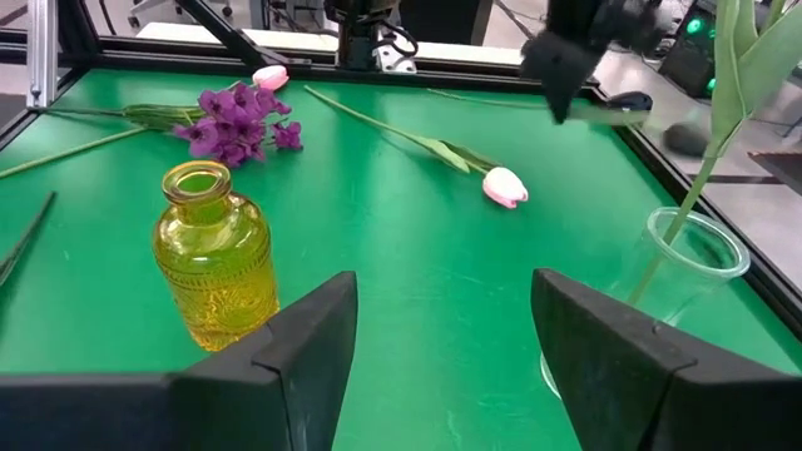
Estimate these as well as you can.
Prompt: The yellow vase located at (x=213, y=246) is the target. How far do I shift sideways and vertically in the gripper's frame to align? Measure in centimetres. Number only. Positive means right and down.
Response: -11.2, 3.2

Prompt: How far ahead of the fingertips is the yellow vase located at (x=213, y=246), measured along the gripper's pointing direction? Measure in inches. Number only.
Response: 4.1

